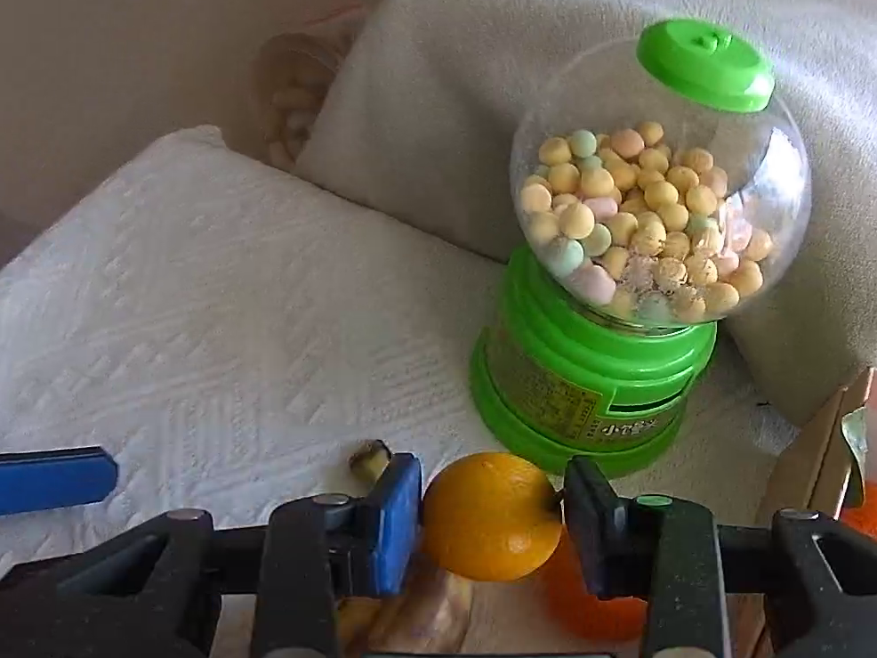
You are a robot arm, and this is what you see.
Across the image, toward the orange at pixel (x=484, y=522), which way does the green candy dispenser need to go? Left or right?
left

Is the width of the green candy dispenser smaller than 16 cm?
Yes

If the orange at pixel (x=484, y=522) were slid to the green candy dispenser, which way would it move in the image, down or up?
up

